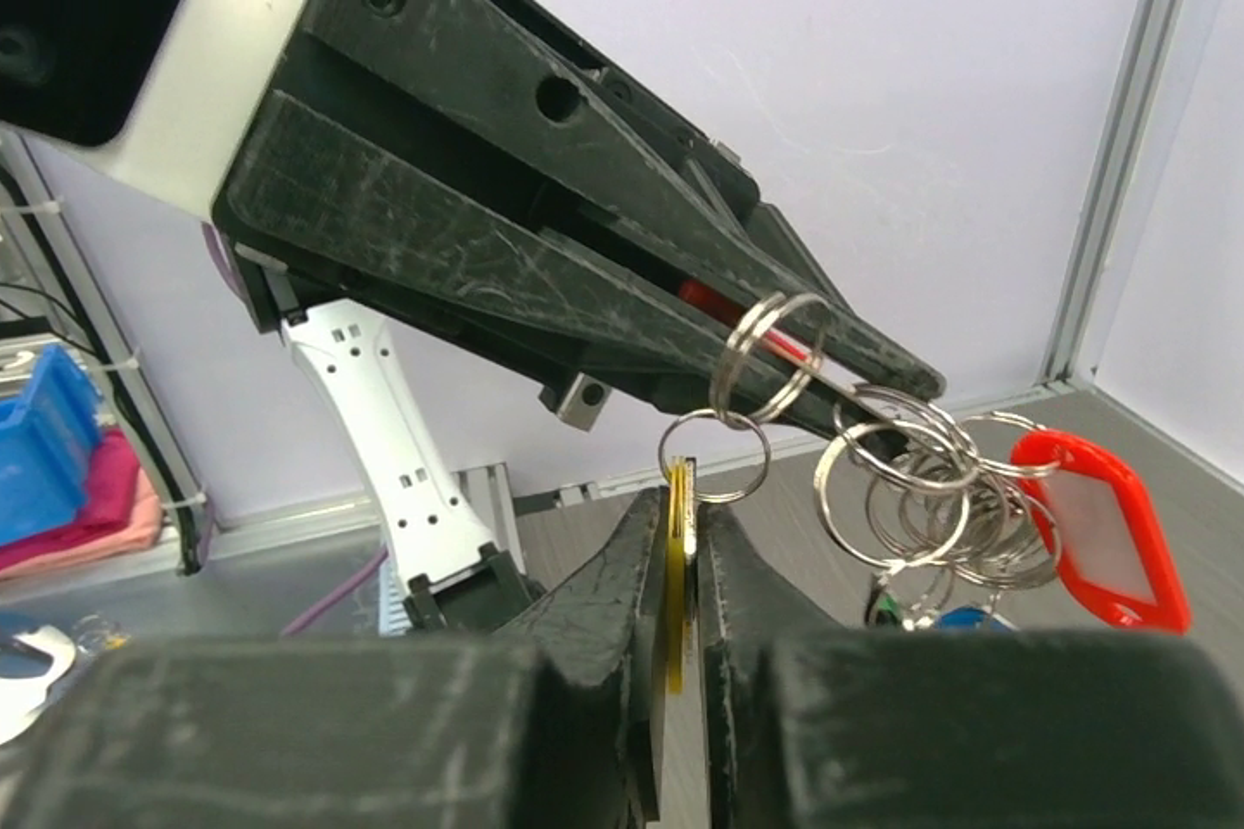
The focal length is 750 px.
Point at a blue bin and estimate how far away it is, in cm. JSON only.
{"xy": [37, 436], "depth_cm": 66.8}
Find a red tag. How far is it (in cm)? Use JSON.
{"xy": [1117, 569], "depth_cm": 12.3}
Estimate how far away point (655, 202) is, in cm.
12.8
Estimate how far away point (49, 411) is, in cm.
70.2
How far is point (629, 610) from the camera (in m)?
0.09
